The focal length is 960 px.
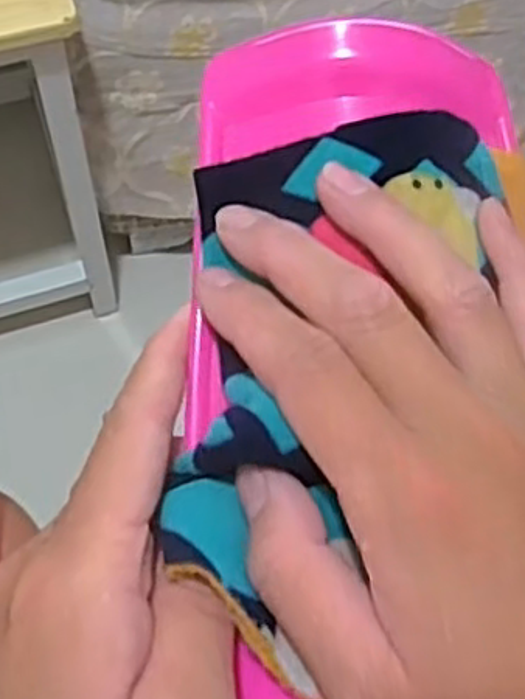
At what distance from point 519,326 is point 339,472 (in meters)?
0.070

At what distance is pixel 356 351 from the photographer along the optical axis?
22.3cm

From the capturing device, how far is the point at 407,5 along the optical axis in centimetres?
77.7

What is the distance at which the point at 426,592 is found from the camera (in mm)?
202

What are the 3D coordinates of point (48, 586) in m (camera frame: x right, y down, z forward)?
(-0.044, 0.047, 0.212)

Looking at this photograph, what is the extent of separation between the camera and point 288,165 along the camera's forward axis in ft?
0.834

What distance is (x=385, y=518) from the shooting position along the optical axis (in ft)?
0.673

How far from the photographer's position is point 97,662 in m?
0.206

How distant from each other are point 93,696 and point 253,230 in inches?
4.27

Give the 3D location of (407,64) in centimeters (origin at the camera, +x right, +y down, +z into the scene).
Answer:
(4.3, -8.4, 27.4)

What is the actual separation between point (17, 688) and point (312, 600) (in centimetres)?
6.2

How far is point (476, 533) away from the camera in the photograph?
204 mm

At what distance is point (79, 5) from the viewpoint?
765 mm

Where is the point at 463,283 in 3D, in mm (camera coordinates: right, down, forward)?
(48, -16, 228)

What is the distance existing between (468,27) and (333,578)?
2.356 feet

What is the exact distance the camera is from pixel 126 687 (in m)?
0.207

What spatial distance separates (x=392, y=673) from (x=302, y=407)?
56mm
